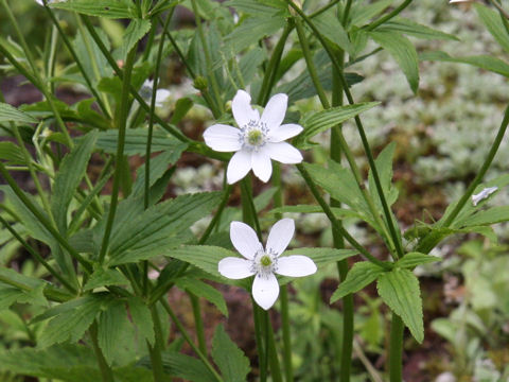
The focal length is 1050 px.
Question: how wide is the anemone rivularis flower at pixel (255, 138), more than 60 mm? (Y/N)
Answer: N

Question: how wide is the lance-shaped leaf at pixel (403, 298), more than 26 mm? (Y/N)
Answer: N

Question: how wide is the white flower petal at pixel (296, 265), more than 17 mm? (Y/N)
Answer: N

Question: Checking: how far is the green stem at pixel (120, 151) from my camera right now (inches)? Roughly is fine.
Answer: around 14 in

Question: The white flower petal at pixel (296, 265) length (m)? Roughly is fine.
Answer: around 0.01 m

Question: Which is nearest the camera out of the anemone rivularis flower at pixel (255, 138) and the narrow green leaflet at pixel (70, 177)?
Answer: the anemone rivularis flower

